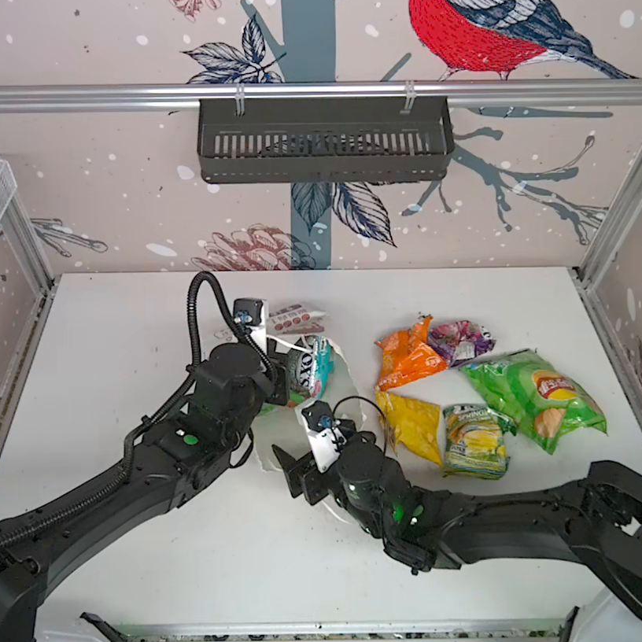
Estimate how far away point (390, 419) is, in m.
0.94
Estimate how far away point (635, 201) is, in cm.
110.0
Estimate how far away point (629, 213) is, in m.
1.12
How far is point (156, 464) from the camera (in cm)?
57.0
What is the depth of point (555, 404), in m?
0.91
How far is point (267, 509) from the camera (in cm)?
90.5
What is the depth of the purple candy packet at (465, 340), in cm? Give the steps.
Endpoints: (434, 340), (496, 340)
Real size ≈ 10.7 cm
Apparent size = 496 - 434 = 62 px
Focal length ≈ 570 px
Distance from the camera = focal length · real size / apparent size = 570 · 10.7 / 62 = 98.4 cm
